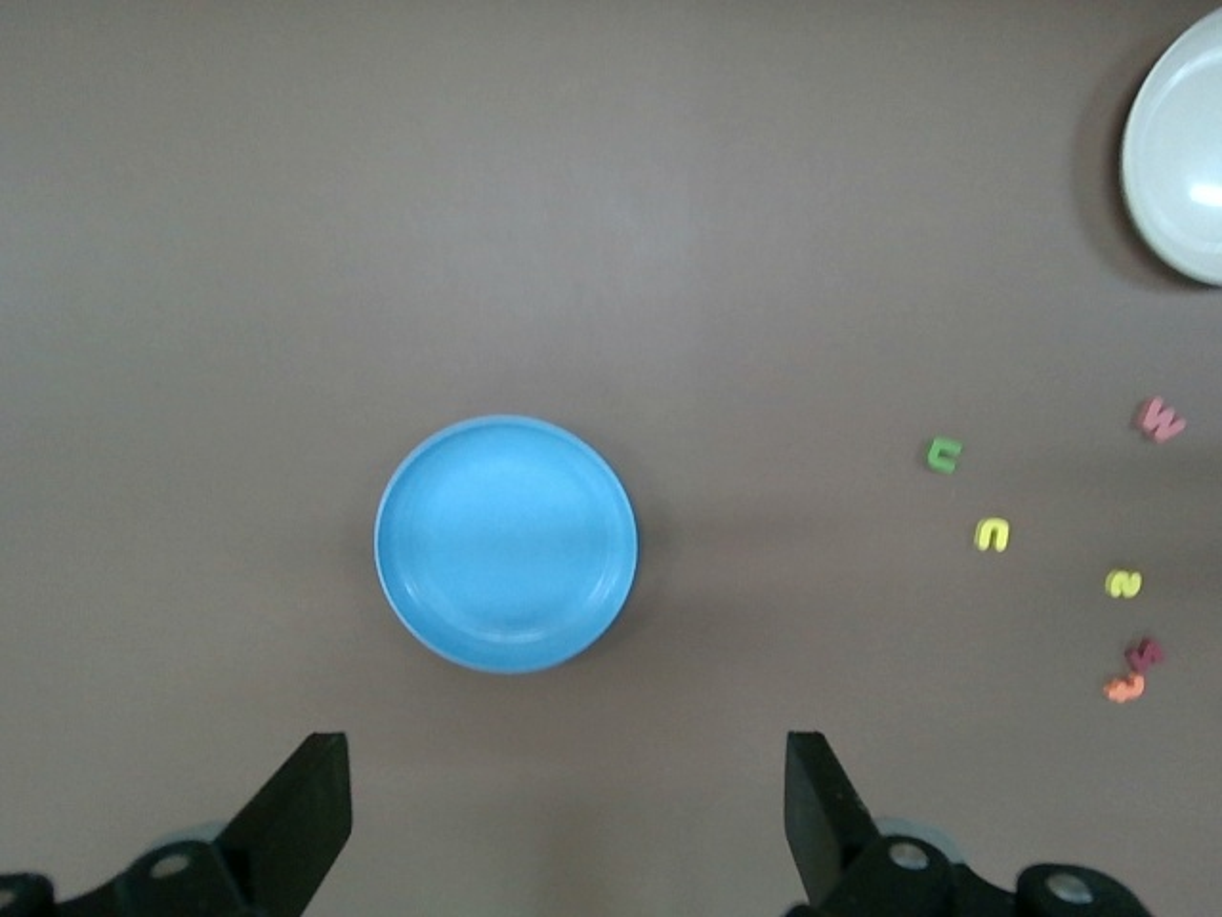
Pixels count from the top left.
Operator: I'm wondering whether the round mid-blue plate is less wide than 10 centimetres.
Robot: no
